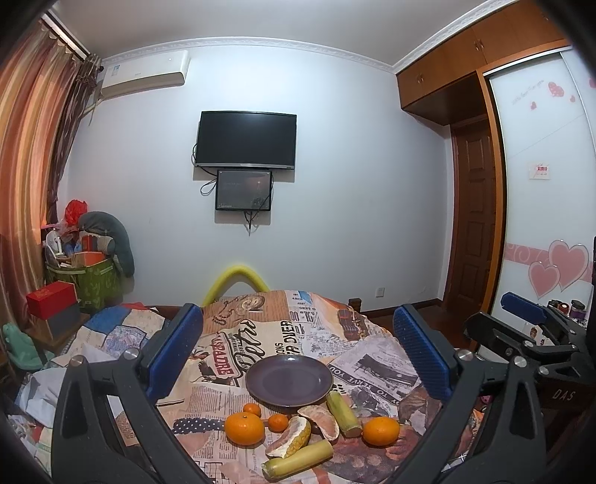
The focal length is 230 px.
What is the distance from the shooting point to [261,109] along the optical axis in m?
1.557

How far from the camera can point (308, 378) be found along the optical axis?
1.514 ft

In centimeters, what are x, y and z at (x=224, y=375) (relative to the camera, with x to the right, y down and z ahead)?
(-16.9, 30.8, 43.6)

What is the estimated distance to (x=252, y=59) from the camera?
146.6 centimetres

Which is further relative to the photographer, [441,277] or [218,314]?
[441,277]

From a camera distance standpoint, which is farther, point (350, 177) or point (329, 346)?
point (350, 177)

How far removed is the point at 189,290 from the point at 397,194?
1935 mm

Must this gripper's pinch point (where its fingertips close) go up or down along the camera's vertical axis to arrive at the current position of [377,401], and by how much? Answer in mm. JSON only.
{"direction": "down", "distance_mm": 298}

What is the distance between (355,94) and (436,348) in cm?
216.6

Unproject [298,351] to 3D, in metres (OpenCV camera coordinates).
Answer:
(-0.002, 0.321, 0.606)

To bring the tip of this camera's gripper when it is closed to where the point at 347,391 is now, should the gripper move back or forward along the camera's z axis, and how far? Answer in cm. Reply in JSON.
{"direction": "forward", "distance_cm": 27.8}

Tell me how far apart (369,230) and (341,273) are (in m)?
0.436

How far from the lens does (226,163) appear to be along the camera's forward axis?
4.884 feet

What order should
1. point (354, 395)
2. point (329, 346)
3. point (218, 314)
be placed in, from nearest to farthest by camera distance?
point (354, 395), point (329, 346), point (218, 314)

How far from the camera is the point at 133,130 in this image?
1332 mm

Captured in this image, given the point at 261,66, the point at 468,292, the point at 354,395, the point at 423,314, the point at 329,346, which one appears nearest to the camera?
the point at 354,395

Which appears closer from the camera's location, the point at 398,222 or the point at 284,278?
the point at 284,278

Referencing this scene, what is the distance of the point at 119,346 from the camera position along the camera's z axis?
641 millimetres

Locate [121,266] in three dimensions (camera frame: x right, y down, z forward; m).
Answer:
(-1.326, 0.193, 1.324)

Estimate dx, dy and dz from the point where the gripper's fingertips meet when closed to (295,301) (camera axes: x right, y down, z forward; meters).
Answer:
(-0.012, 0.212, 0.771)

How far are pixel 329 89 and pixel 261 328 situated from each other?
6.161 feet

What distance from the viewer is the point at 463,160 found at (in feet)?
5.864

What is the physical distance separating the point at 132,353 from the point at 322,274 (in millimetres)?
1810

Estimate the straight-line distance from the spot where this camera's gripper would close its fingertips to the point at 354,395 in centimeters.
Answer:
41.1

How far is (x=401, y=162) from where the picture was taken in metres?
1.887

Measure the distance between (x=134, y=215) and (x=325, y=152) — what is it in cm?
158.1

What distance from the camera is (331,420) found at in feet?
1.008
